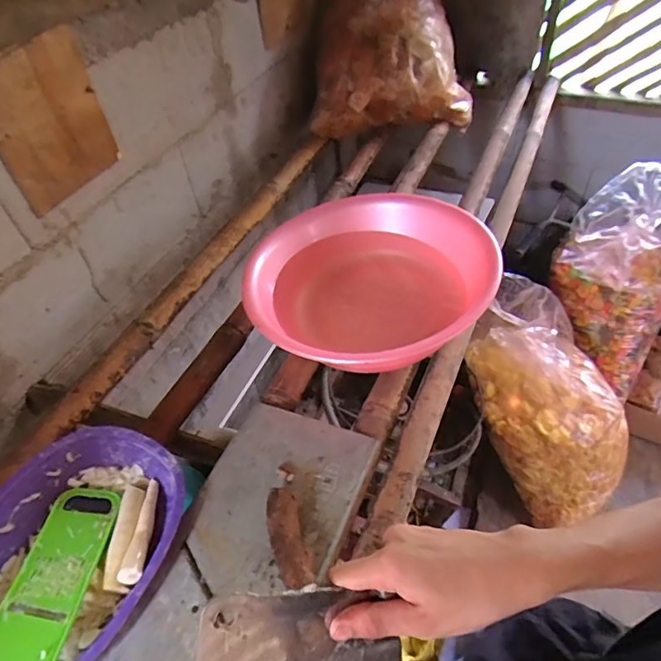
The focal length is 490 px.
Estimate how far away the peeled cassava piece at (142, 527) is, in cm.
62.8
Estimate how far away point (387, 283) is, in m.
0.764
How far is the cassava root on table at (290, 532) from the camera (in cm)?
59.6
